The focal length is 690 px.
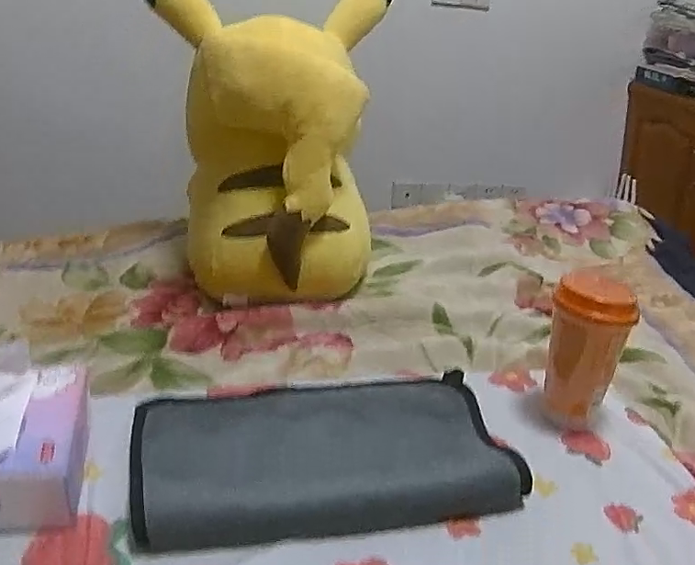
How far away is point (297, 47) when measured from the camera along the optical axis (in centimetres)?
76.7

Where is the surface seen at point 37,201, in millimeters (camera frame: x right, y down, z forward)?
(-809, -243, 1682)

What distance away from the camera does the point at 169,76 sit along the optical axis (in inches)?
65.20

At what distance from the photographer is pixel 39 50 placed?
1.538m

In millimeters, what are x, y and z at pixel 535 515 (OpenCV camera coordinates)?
(148, 174, 492)

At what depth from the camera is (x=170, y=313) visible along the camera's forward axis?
0.816m

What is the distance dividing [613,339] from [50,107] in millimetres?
1511

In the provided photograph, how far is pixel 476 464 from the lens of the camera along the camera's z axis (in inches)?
19.98

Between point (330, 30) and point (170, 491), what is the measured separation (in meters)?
0.663

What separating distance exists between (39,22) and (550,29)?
137.2 cm

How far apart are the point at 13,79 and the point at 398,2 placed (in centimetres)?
100.8

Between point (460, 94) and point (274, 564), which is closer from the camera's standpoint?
point (274, 564)

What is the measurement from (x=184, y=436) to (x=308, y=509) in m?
0.139

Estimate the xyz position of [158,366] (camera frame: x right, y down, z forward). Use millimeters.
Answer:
(-201, 86, 707)

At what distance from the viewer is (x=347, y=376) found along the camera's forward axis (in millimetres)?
704

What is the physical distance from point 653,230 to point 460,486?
0.869 m

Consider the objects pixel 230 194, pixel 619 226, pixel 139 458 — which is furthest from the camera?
pixel 619 226

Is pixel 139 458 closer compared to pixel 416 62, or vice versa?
pixel 139 458

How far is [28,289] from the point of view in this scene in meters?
0.875

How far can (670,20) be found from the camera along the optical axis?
69.23 inches

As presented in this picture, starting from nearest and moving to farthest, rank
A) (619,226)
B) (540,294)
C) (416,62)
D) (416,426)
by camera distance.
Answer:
(416,426)
(540,294)
(619,226)
(416,62)

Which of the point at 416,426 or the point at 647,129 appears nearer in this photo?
the point at 416,426

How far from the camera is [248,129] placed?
0.781m
